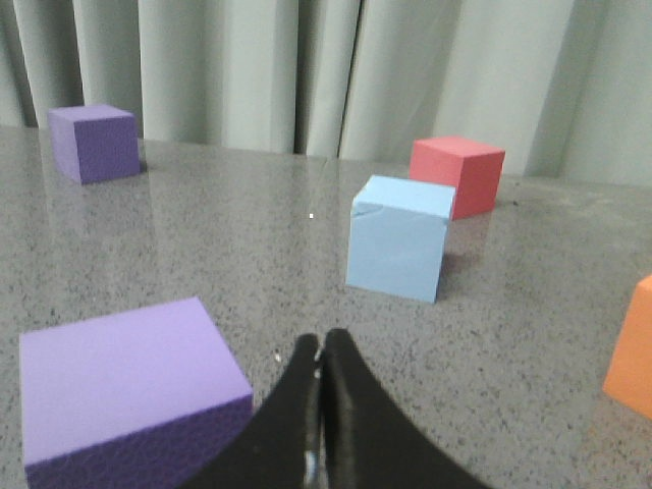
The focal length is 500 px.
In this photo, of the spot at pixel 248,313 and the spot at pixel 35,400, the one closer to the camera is the spot at pixel 35,400.
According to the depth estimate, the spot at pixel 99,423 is 13.8 centimetres from the camera.
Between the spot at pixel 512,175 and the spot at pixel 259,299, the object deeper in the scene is the spot at pixel 512,175.
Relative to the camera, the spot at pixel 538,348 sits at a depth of 28.7 centimetres.
